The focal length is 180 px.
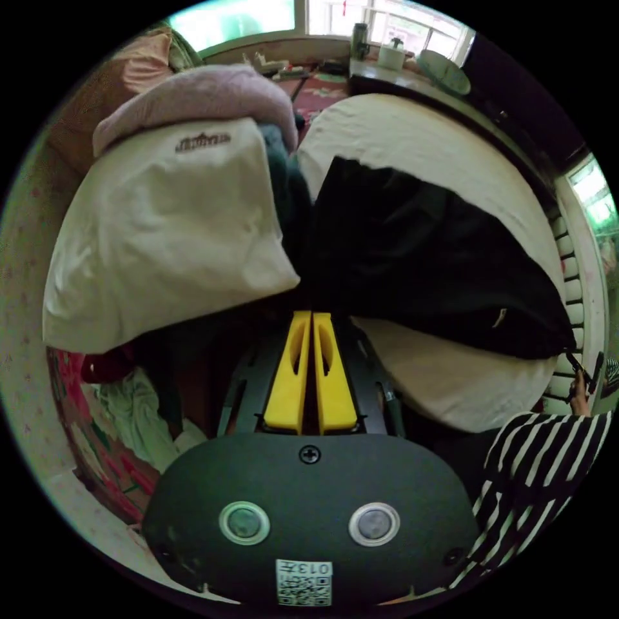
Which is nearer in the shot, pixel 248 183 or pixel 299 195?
pixel 248 183

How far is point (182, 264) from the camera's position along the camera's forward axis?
132 millimetres

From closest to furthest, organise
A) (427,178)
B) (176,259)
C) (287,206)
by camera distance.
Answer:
1. (176,259)
2. (287,206)
3. (427,178)

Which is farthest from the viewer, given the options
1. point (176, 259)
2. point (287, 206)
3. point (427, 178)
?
point (427, 178)

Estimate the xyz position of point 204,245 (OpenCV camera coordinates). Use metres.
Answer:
(-0.096, -0.061, 0.137)

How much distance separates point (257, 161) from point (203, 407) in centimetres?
53.4

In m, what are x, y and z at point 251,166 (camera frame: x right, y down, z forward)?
(-0.057, -0.139, 0.130)

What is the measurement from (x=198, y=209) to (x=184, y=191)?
2.5 centimetres

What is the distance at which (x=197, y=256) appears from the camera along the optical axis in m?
0.136

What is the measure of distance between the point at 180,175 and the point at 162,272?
0.093m

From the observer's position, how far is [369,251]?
0.875 ft

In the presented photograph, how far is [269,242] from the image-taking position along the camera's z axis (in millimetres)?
166

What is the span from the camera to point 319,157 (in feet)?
1.059

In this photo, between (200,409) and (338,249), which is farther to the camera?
(200,409)

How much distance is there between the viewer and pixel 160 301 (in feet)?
0.458

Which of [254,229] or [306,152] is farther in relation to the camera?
[306,152]

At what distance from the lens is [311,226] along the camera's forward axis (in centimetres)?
24.1

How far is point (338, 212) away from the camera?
0.793ft

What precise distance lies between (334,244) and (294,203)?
0.265 ft

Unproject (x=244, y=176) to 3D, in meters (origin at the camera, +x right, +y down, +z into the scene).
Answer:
(-0.063, -0.127, 0.132)

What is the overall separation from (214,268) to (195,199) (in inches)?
2.70

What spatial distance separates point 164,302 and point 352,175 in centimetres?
31.2

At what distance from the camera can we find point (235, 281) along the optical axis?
0.159 meters
